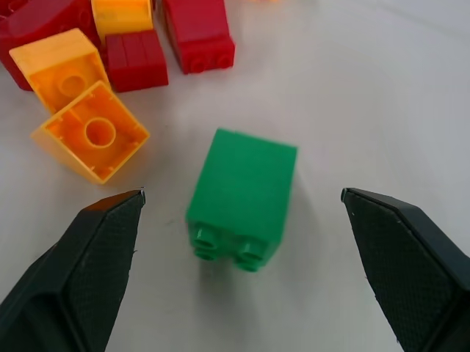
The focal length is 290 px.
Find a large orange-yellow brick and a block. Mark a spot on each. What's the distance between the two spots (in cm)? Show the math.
Large orange-yellow brick: at (61, 65), depth ≈ 12.4 cm
Block: at (237, 210), depth ≈ 10.2 cm
Offset across the image ≈ 9.6 cm
Depth offset = 12.4 - 10.2 = 2.2 cm
Total distance = √(offset across the image² + depth offset²) = √(9.6² + 2.2²) = 9.8 cm
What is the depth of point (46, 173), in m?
0.137
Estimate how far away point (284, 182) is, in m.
0.110
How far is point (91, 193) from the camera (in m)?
0.133
